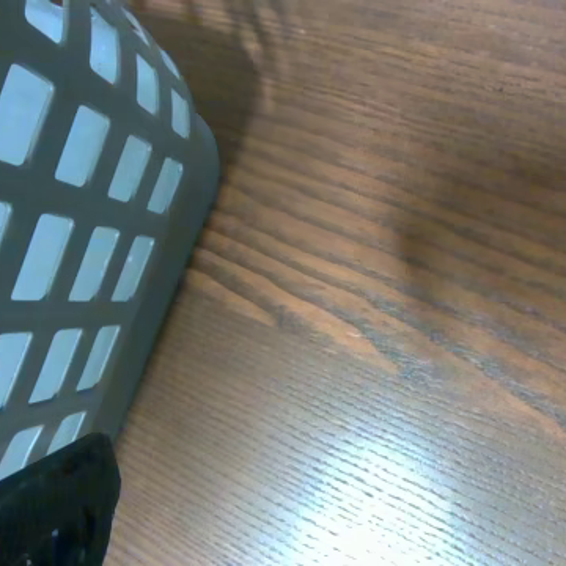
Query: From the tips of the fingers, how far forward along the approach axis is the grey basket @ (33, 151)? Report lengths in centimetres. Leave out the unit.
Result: 5.9
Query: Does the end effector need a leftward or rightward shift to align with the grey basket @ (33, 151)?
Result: left
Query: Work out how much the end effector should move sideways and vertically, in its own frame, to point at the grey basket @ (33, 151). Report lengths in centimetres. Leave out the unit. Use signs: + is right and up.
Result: (-8.1, 4.6)
